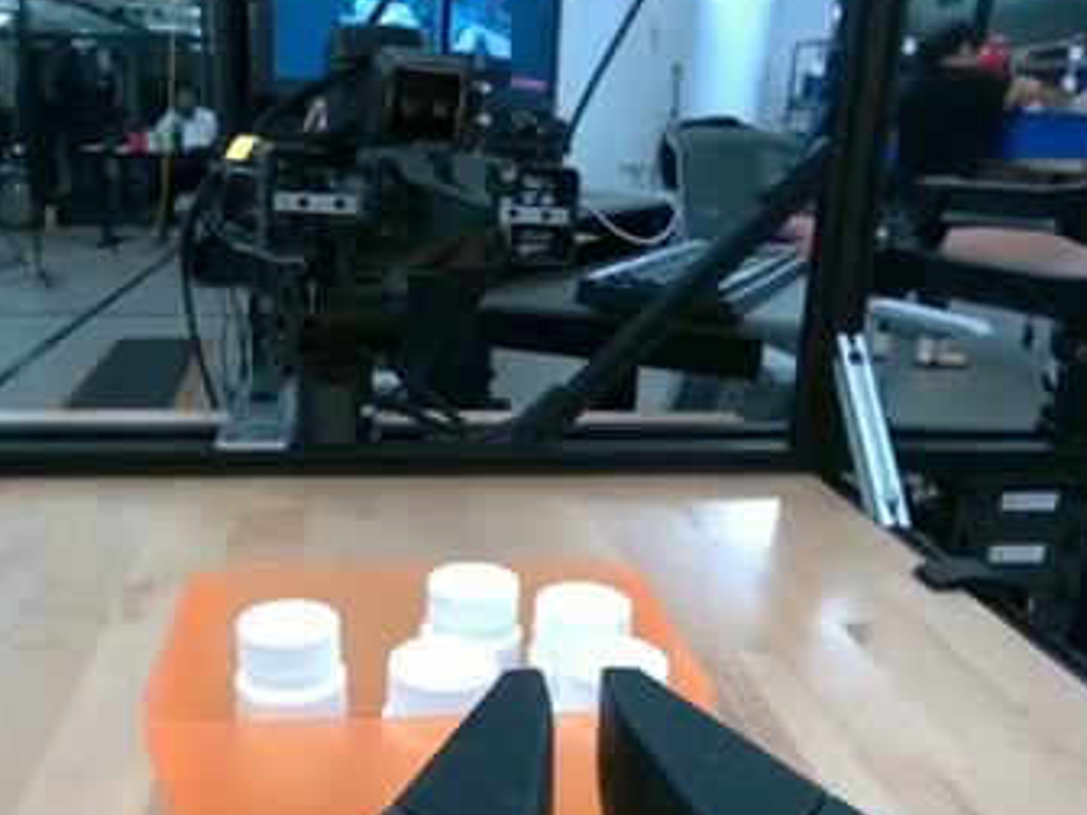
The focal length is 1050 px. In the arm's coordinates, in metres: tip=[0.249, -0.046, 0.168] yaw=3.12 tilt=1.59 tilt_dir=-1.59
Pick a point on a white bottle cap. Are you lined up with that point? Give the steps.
White bottle cap: at (470, 590)
Where the gripper would land if lowered straight down: below the image
Error right in the image ≈ -0.006 m
Error up in the image ≈ 0.266 m
Image right, in the arm's axes = (cos(yaw), sin(yaw)) = (cos(3.12), sin(3.12)) = (-1.000, 0.022)
Image up, in the arm's axes = (-sin(yaw), cos(yaw)) = (-0.022, -1.000)
Move = error right × image right + error up × image up = -0.006 × (-1.000, 0.022) + 0.266 × (-0.022, -1.000) = (0.000, -0.266) m
New position = tip + move = (0.249, -0.046) + (0.000, -0.266) = (0.249, -0.312) m
Distance to move = √(0.000² + (-0.266)²) = 0.266 m
Lined up (within 0.02 m)? 0.266 ≥ 0.02, so no
